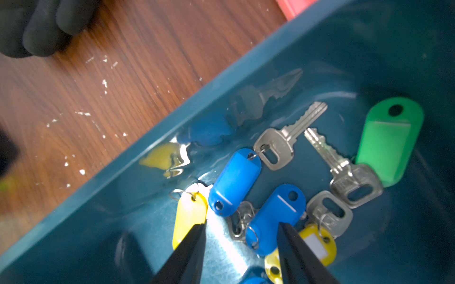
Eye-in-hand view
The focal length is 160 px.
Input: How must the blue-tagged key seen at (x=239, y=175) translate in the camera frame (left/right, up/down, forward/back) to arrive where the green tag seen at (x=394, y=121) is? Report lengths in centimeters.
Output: right by 8.4 / up by 3.0 / back by 1.6
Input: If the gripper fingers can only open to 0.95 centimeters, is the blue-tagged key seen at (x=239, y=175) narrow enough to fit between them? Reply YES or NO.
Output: NO
